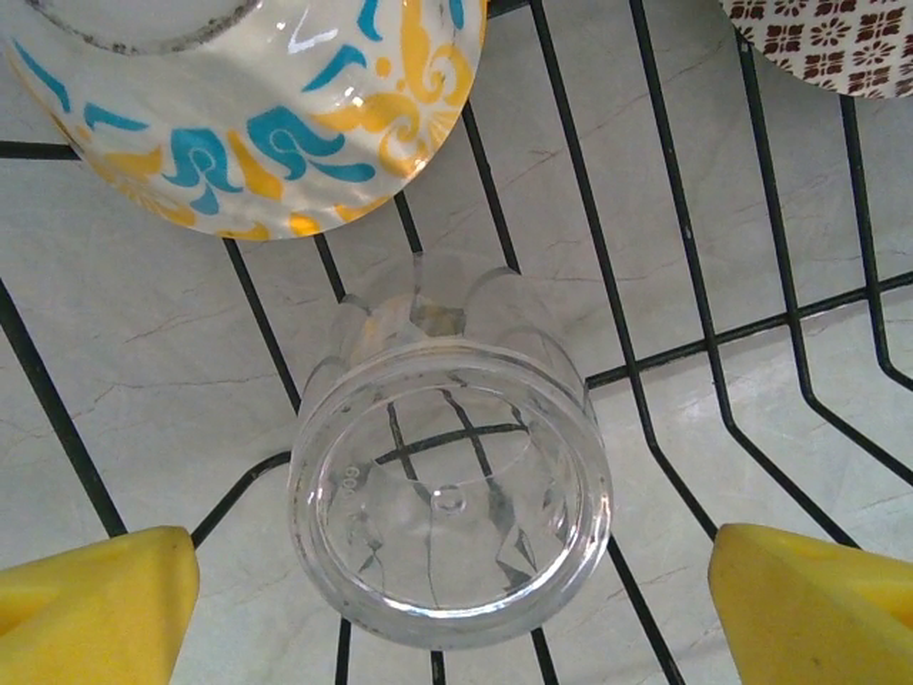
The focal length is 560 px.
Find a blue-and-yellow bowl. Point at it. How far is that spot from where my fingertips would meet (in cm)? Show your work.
Where the fingertips would meet: pixel (453, 556), depth ≈ 9.3 cm
Blue-and-yellow bowl: pixel (287, 100), depth ≈ 10.8 cm
Forward = object depth − fingertip depth = 10.8 − 9.3 = 1.5 cm
Right of the fingertips ≈ -3.2 cm
Down from the fingertips ≈ -8.2 cm
Total distance = √(forward² + right² + down²) = √(1.5² + (-3.2)² + (-8.2)²) = 8.9 cm
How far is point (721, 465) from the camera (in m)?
0.20
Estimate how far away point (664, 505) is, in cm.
20.6
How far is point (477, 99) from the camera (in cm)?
17.4
